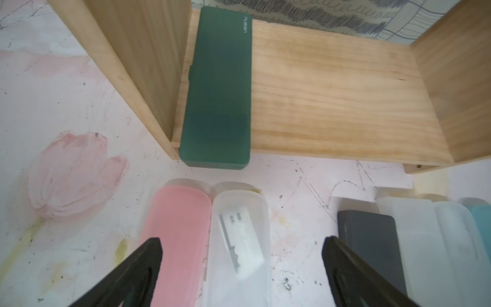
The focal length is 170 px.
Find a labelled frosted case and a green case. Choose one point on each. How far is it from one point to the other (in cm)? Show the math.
Labelled frosted case: at (237, 282), depth ≈ 21.0 cm
Green case: at (215, 139), depth ≈ 17.0 cm
Gap in the image plane ≈ 16.2 cm
Depth gap = 21.0 - 17.0 = 4.0 cm
Distance = √(gap in the image plane² + depth gap²) = √(16.2² + 4.0²) = 16.7 cm
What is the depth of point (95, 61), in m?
0.088
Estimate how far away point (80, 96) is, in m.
0.258
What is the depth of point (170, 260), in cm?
19.4
